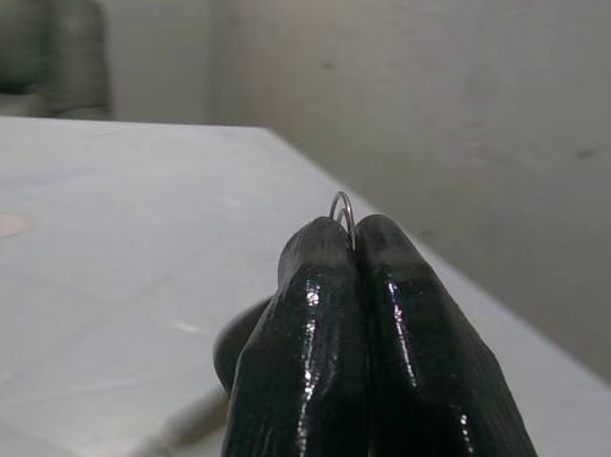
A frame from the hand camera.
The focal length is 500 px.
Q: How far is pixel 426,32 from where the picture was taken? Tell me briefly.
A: The depth is 80.7 centimeters.
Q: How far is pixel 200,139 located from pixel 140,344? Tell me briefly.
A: 59.5 centimeters or so.
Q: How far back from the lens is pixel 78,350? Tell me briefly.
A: 28.2 centimeters or so.
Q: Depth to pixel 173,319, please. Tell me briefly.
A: Looks like 32.4 centimeters.
